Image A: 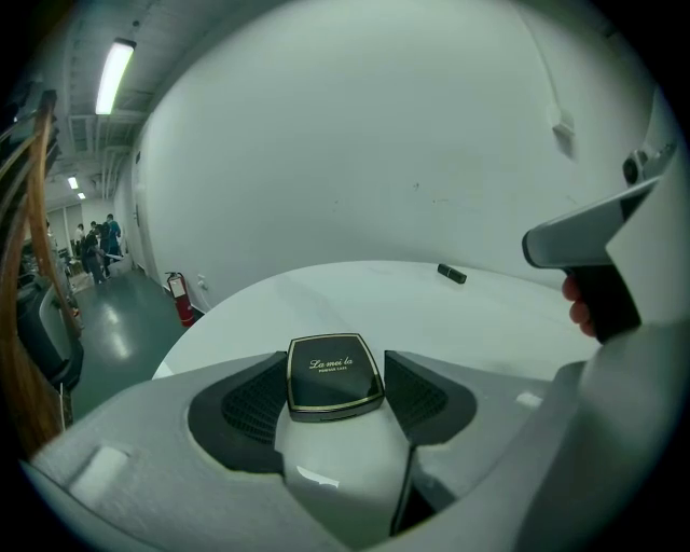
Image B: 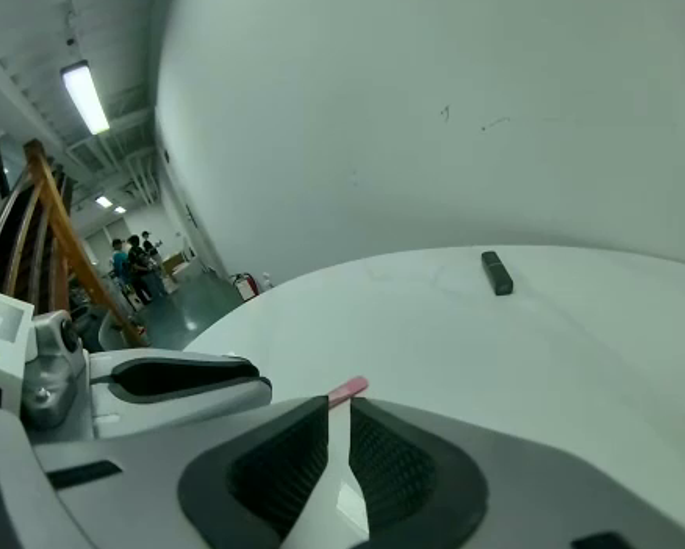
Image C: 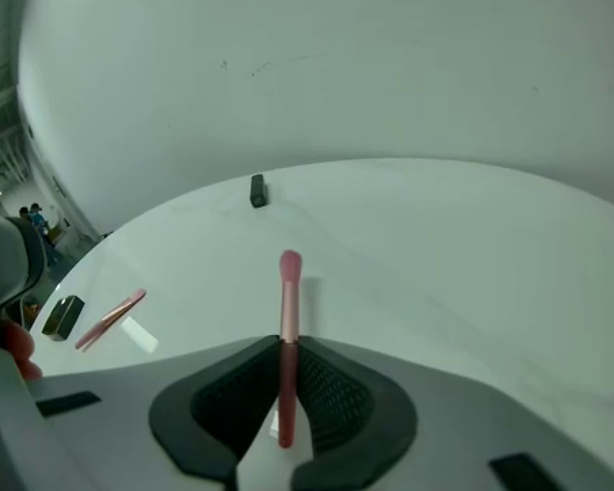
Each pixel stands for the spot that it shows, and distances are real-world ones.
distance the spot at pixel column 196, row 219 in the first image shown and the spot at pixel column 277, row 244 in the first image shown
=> 65.5 centimetres
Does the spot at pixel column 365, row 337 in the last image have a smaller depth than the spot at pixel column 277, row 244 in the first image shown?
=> Yes
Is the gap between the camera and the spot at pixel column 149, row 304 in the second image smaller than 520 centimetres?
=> Yes
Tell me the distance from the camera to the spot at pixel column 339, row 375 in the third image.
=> 7.5 centimetres
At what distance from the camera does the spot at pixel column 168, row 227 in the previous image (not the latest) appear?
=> 361.8 centimetres
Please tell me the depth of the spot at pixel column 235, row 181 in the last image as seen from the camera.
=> 36.8 centimetres
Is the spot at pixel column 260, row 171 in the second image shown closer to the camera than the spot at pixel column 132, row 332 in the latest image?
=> No
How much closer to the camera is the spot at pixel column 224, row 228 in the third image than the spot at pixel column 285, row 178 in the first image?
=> 26.4 centimetres
